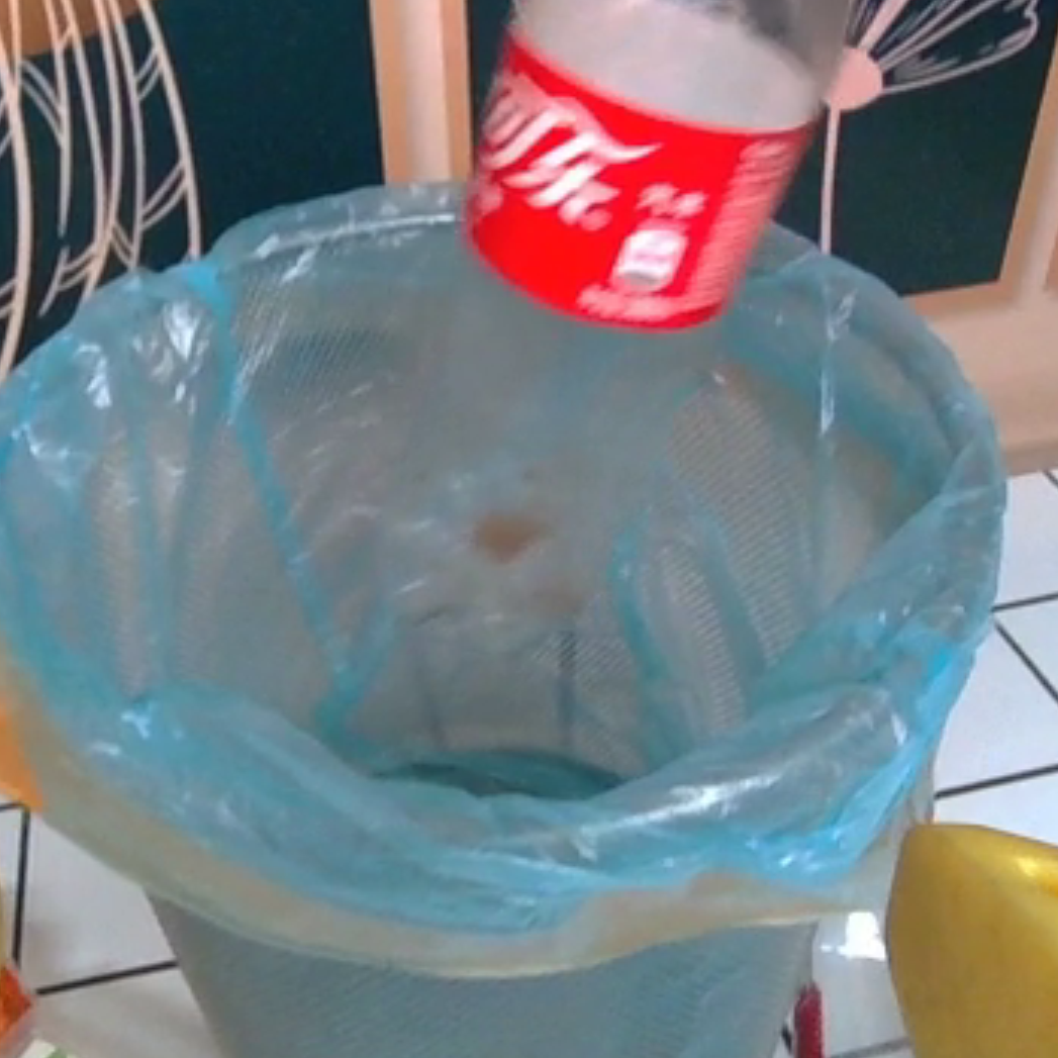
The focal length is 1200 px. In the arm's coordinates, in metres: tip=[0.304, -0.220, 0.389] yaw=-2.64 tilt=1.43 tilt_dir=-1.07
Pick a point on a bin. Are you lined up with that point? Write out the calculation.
Bin: pixel (462, 816)
Where the gripper would land if lowered straight down: below the image
Gap right in the image ≈ 0.002 m
Gap up in the image ≈ 0.078 m
Image right, in the arm's axes = (cos(yaw), sin(yaw)) = (cos(-2.64), sin(-2.64)) = (-0.877, -0.481)
Image up, in the arm's axes = (-sin(yaw), cos(yaw)) = (0.481, -0.877)
Move = gap right * image right + gap up * image up = 0.002 * (-0.877, -0.481) + 0.078 * (0.481, -0.877) = (0.036, -0.069) m
New position = tip + move = (0.304, -0.220) + (0.036, -0.069) = (0.340, -0.289) m
Length of the move = sqrt(0.036^2 + (-0.069)^2) = 0.078 m
Lined up (within 0.02 m)? 0.078 >= 0.02, so no
